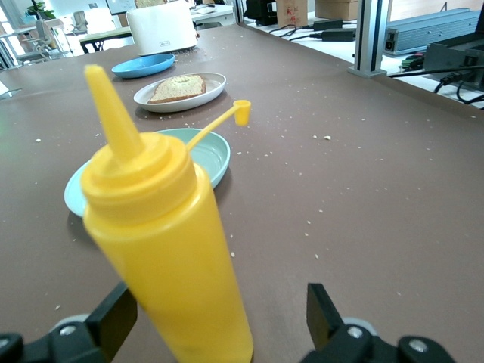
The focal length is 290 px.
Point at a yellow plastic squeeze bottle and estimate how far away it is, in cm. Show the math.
Pixel: (152, 217)
Edges: (87, 232), (216, 203)
Span in pixels = sqrt((216 - 87)^2 + (232 - 203)^2) = 132 px
Physical span ≈ 4.4 cm
Depth = focal length * physical span / span in pixels = 290 * 4.4 / 132 = 9.7 cm
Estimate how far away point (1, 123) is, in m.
0.68
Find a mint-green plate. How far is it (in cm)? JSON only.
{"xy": [210, 153], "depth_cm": 39.0}
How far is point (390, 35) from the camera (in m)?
0.70
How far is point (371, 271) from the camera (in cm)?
22.1
